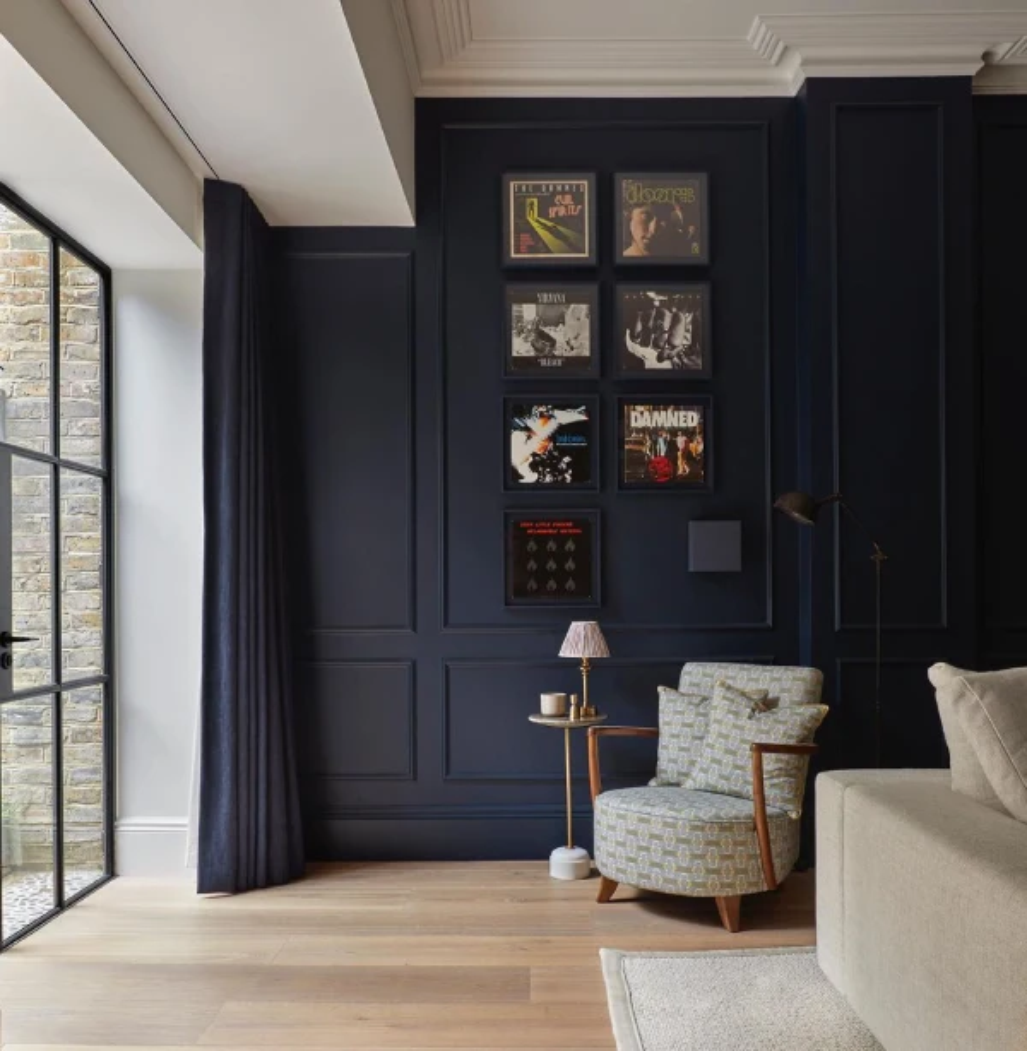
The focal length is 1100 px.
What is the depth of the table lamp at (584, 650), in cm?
434.4
